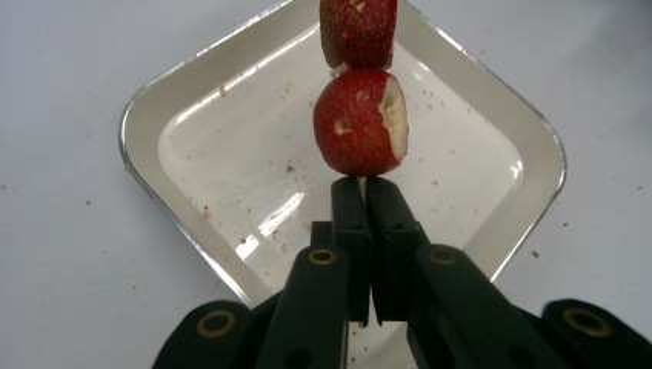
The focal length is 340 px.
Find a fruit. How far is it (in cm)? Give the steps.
Location: (360, 111)
Edges: (360, 69), (360, 176)
Apparent size = 176 − 69 = 107 px
Real size ≈ 2.9 cm
Distance from the camera = focal length × real size ÷ apparent size = 340 × 2.9 ÷ 107 = 9.2 cm
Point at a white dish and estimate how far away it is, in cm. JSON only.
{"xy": [223, 157], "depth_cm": 14.4}
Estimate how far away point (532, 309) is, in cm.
14.2
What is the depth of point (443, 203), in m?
0.151
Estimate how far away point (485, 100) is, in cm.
16.7
